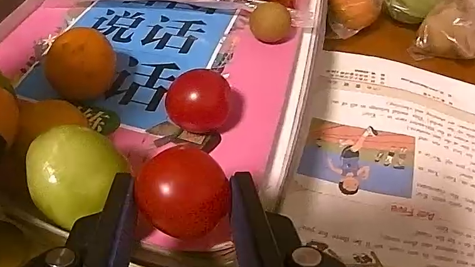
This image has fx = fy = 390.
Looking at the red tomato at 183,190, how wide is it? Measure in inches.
Something like 1.1 inches.
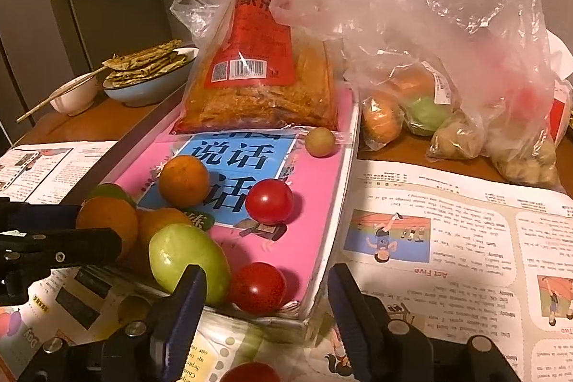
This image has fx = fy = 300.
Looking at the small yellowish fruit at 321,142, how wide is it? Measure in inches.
Something like 1.1 inches.
